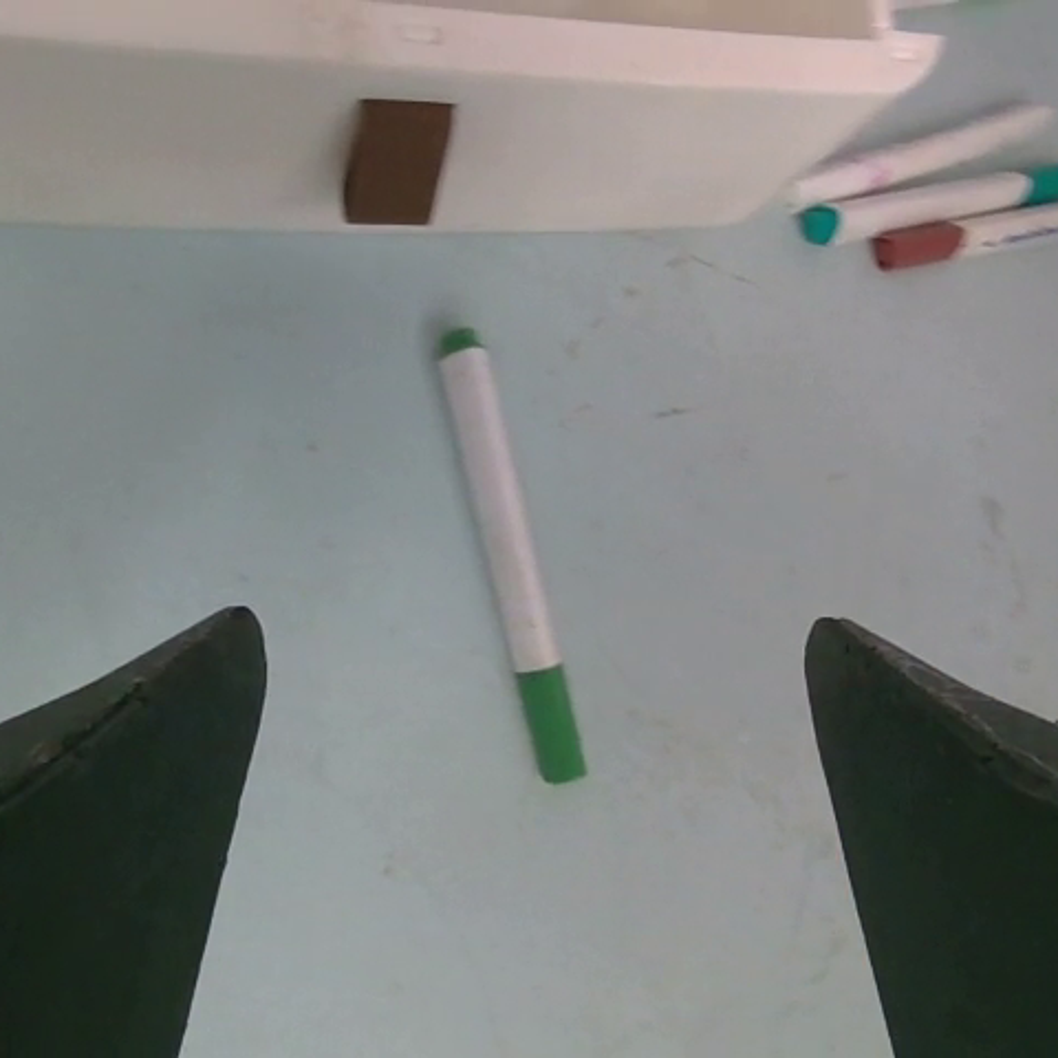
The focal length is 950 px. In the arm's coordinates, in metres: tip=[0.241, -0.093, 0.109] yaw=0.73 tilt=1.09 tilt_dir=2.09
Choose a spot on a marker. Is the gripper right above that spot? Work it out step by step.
Marker: pixel (461, 351)
Where the gripper would land: (391, 664)
Gap right in the image ≈ 0.016 m
Gap up in the image ≈ 0.084 m
Image right, in the arm's axes = (cos(yaw), sin(yaw)) = (cos(0.73), sin(0.73)) = (0.745, 0.667)
Image up, in the arm's axes = (-sin(yaw), cos(yaw)) = (-0.667, 0.745)
Move = gap right × image right + gap up × image up = 0.016 × (0.745, 0.667) + 0.084 × (-0.667, 0.745) = (-0.044, 0.073) m
New position = tip + move = (0.241, -0.093) + (-0.044, 0.073) = (0.197, -0.020) m
Length of the move = √((-0.044)² + 0.073²) = 0.085 m
Lined up (within 0.02 m)? 0.085 ≥ 0.02, so no
